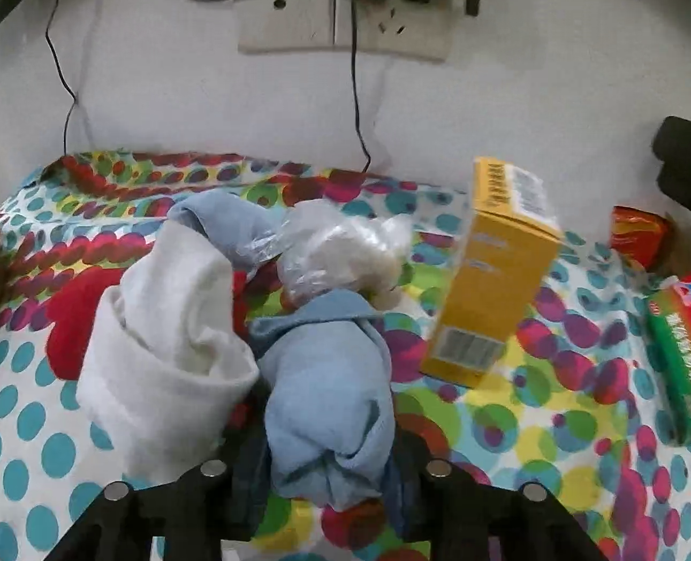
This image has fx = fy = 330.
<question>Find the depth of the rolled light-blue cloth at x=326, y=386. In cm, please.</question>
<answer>~8.4 cm</answer>
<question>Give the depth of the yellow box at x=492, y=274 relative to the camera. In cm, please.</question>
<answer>~9.8 cm</answer>
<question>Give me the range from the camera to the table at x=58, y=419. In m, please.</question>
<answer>~0.109 m</answer>
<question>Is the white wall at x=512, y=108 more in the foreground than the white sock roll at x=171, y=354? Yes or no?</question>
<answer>no</answer>
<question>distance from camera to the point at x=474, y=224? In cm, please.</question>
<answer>~9.0 cm</answer>
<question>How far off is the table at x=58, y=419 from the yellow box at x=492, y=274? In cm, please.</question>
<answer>~20.5 cm</answer>
